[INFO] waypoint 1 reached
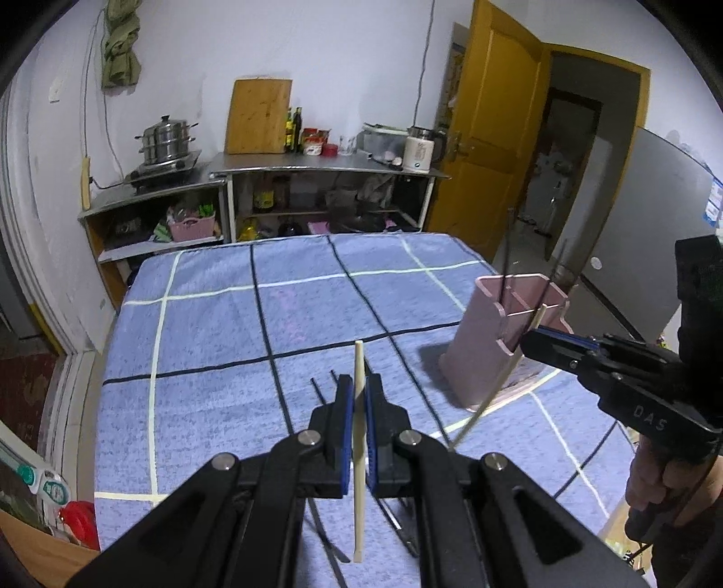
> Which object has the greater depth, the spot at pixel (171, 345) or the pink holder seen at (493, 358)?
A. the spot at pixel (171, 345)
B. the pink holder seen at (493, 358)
A
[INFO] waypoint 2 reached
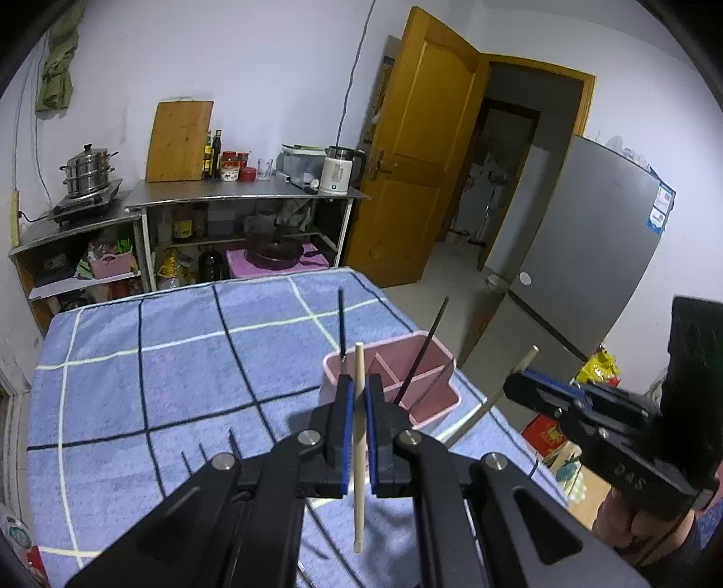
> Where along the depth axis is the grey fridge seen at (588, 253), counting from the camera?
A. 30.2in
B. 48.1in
A
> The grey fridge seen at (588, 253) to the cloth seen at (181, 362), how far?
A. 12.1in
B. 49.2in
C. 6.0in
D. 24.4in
B
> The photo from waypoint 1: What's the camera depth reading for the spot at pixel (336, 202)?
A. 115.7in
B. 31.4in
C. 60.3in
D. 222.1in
C
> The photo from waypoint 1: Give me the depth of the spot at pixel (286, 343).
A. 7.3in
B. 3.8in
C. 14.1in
C
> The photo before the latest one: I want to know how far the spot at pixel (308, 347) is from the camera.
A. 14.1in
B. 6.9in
A
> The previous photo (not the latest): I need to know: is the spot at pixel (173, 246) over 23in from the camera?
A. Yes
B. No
A
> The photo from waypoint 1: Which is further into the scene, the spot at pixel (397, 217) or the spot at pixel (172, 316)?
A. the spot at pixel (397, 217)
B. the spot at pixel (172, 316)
A
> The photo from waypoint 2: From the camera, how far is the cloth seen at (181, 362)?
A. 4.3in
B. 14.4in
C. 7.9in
B
